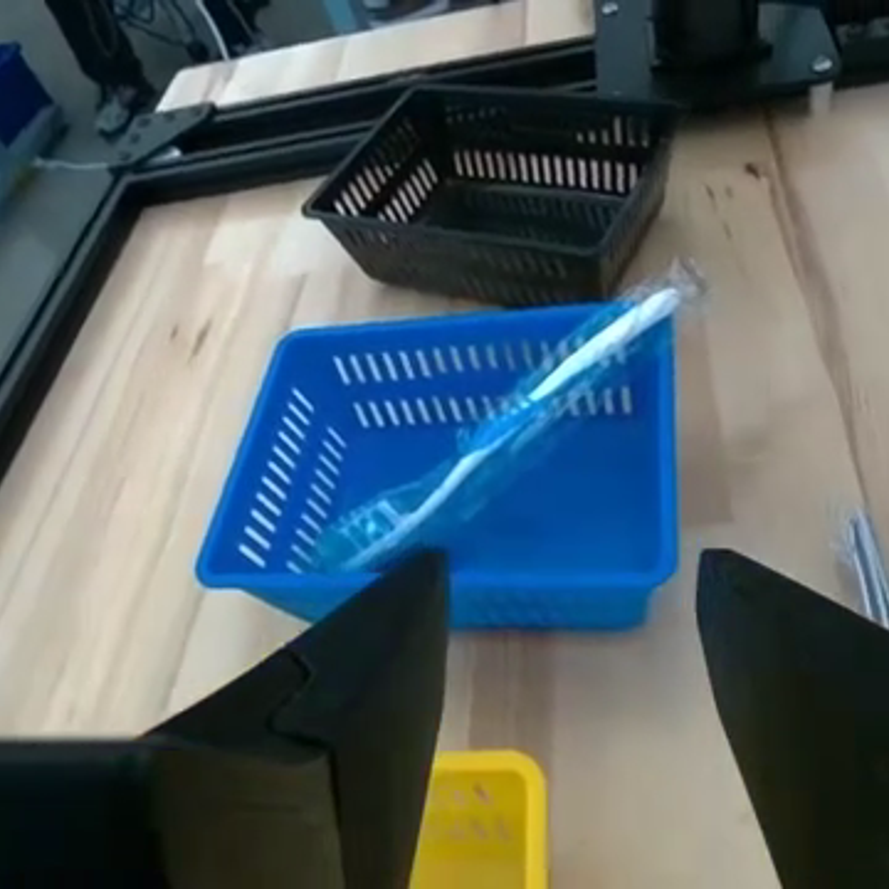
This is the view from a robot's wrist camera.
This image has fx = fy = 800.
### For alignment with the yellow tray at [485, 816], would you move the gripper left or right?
Left.

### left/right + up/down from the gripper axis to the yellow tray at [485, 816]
Left by 0.6 inches, down by 4.5 inches.

